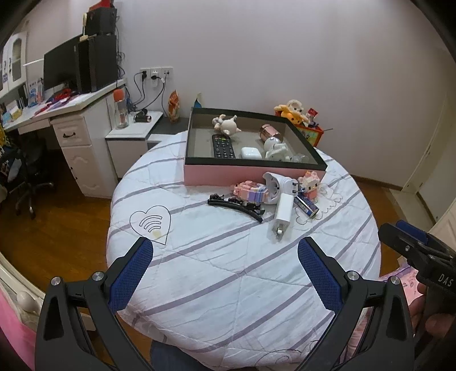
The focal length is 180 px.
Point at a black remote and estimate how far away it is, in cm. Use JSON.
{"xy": [224, 149], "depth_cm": 36.6}
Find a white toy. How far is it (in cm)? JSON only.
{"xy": [228, 126], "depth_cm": 39.8}
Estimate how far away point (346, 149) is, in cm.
140.7
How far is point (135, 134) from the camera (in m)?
0.929
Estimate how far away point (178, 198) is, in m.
0.280
